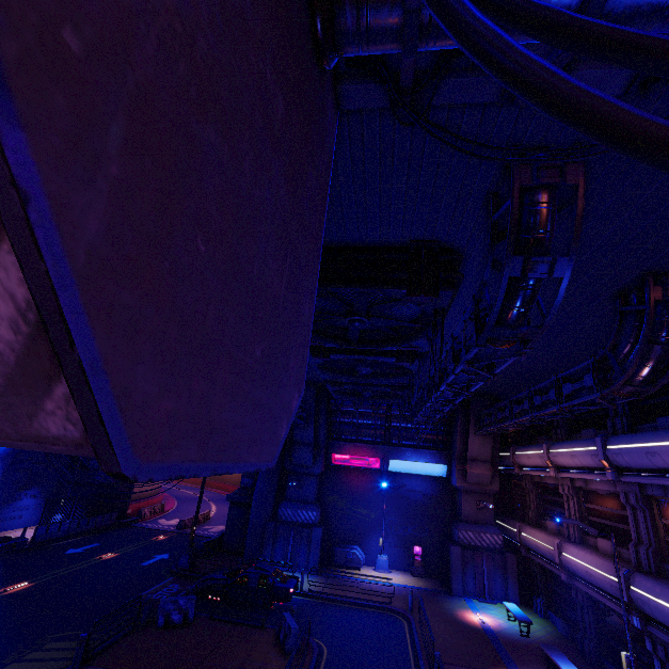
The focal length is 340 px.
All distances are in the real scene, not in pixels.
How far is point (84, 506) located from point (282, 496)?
16.0 meters

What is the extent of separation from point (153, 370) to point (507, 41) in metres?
2.69

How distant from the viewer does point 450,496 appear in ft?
89.4

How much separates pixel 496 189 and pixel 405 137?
7.24 ft

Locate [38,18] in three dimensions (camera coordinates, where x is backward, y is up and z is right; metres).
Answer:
(-0.78, 0.73, -0.68)

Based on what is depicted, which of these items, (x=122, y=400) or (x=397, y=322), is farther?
(x=397, y=322)

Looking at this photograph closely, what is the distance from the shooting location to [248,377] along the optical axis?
2.11 m

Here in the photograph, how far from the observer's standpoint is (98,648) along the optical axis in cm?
1284

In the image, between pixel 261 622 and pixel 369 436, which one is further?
pixel 369 436

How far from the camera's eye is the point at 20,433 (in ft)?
3.97

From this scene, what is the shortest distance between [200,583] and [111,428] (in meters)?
22.1

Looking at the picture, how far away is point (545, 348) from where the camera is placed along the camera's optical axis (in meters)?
14.5

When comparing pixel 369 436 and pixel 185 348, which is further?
pixel 369 436

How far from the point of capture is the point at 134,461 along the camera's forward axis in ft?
3.81

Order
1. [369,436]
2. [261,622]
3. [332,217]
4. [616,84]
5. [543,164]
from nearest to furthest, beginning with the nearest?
[616,84], [543,164], [332,217], [261,622], [369,436]

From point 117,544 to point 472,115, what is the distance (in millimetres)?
33775

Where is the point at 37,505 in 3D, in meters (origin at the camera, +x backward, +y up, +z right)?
(-28.03, -14.01, -24.35)

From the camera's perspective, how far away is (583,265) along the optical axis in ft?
28.6

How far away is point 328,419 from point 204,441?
90.4 feet

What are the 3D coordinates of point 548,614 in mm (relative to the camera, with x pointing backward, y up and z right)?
(-19764, -16027, 12296)

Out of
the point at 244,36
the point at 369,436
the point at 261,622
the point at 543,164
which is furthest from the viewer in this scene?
the point at 369,436

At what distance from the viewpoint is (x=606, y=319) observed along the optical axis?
37.7ft

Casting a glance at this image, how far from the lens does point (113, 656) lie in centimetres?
1244
